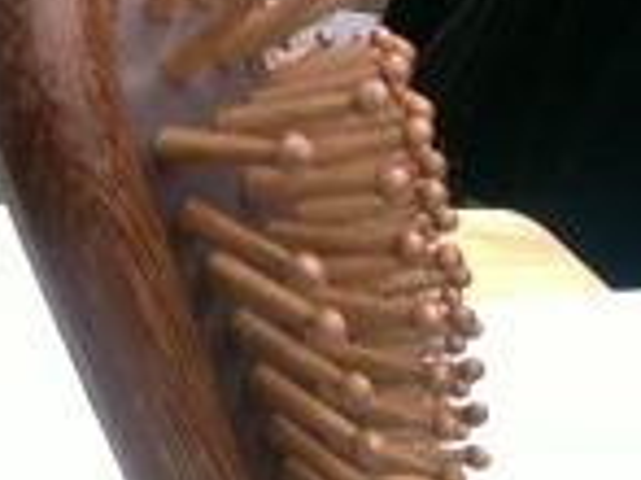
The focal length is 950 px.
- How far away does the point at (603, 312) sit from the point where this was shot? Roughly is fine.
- 520 mm
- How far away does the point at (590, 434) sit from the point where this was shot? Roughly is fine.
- 427 mm
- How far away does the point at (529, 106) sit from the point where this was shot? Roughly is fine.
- 1501 mm
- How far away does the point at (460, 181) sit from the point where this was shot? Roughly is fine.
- 1543 mm
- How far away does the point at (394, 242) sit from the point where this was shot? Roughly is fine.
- 90 mm
